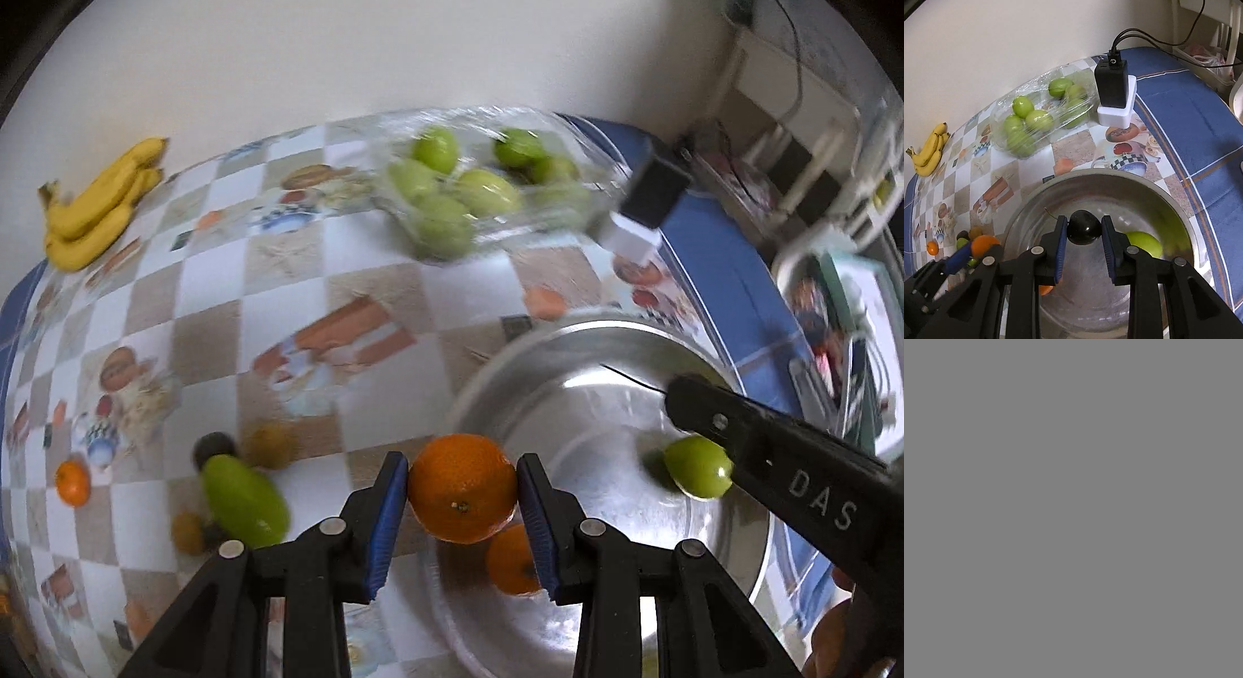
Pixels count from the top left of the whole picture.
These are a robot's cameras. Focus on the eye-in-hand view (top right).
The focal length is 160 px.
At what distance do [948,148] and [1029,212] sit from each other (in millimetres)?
441

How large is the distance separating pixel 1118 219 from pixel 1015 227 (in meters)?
0.133

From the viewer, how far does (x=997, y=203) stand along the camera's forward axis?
0.821ft

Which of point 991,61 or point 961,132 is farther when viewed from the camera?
point 961,132

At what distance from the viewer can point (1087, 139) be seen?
0.817 feet

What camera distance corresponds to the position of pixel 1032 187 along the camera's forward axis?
241mm

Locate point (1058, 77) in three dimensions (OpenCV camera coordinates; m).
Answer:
(-0.033, -0.192, 0.296)

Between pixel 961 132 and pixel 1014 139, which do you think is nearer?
pixel 1014 139

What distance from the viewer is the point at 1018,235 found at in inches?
7.52

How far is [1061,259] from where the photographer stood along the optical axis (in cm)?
7.9

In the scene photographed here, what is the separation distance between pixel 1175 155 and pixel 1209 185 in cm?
6.7

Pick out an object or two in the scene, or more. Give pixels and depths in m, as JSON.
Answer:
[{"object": "steel bowl", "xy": [1174, 208], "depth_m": 0.139}, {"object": "black charger", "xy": [1113, 83], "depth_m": 0.181}, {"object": "dark round fruit", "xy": [1084, 231], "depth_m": 0.111}, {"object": "white box", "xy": [1115, 113], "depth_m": 0.220}, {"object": "loose thin stem", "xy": [1049, 213], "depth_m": 0.206}, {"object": "table", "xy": [1200, 116], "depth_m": 0.203}]

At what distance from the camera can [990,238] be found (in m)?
0.148

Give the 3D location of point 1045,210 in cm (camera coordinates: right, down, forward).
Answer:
(-3.8, 5.5, 20.5)

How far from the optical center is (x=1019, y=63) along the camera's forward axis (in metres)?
0.347

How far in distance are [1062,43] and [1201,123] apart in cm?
37.8

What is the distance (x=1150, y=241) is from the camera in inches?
5.26

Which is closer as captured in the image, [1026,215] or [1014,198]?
[1026,215]
